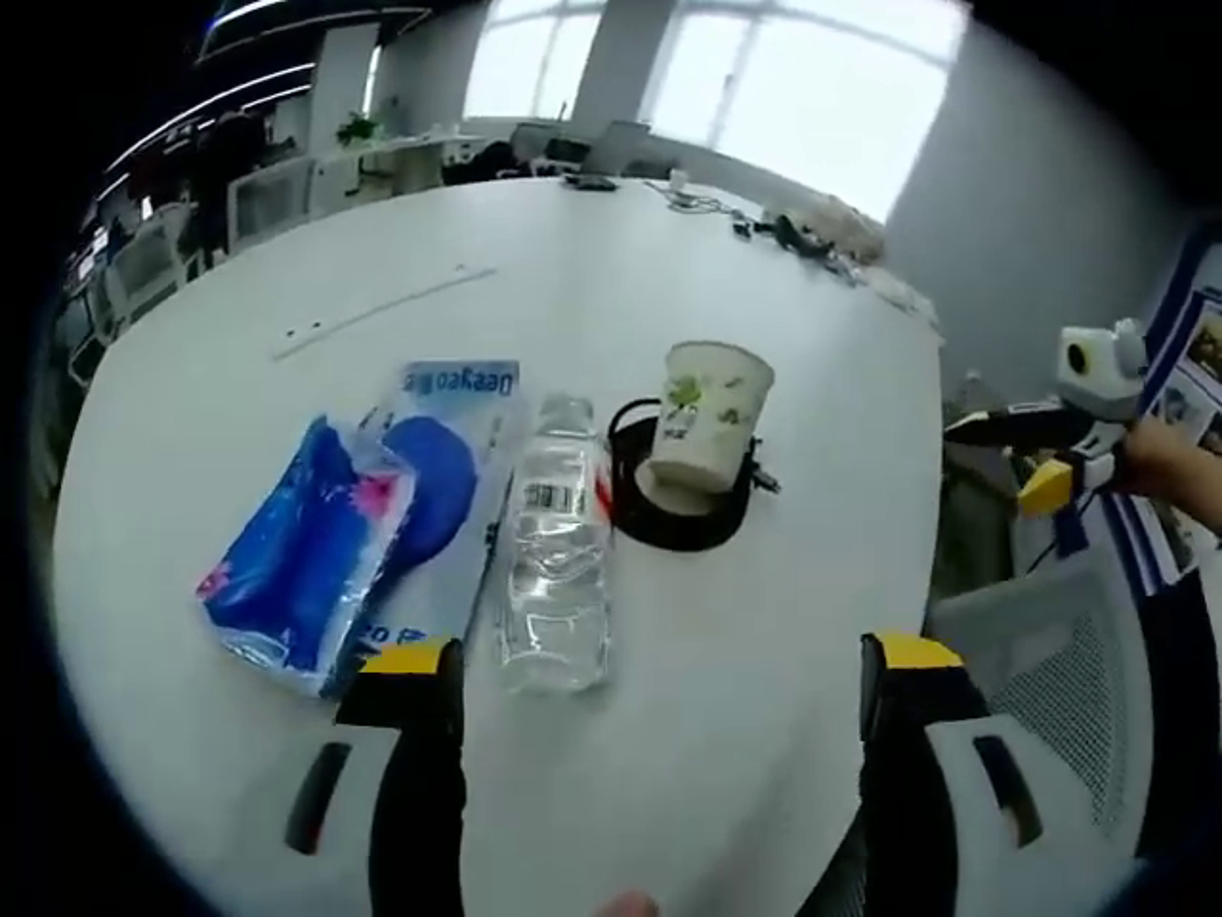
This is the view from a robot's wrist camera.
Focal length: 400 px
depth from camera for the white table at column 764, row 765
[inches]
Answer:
6.3 inches
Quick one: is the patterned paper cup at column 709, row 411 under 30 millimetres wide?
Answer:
no
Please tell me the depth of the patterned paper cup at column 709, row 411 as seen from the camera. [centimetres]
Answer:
23.2 centimetres
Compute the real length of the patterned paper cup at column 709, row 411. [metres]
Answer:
0.094 metres
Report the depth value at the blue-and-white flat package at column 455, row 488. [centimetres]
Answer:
21.3 centimetres
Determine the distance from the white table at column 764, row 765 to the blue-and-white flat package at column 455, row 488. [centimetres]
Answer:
22.7 centimetres
